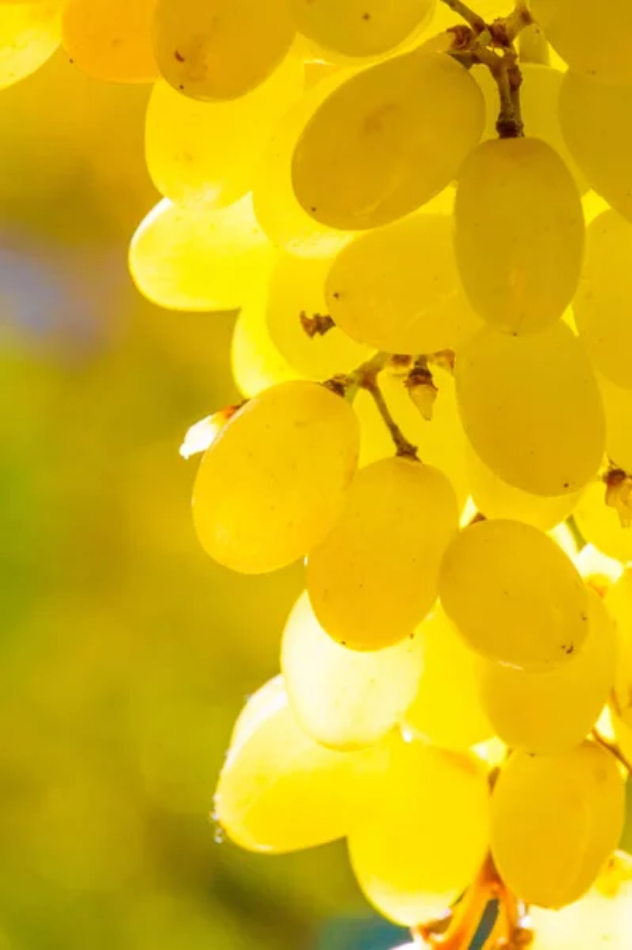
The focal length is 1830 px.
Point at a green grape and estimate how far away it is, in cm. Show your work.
Position in the image: (518, 233)
Opposite edges: (512, 140), (525, 333)
Apparent size = √((525 - 512)² + (333 - 140)²) = 193 px
Actual size ≈ 2.3 cm
Depth = focal length × actual size / apparent size = 1830 × 2.3 / 193 = 21.8 cm
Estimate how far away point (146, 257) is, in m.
0.27
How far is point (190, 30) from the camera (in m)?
0.22
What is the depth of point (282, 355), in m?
0.27
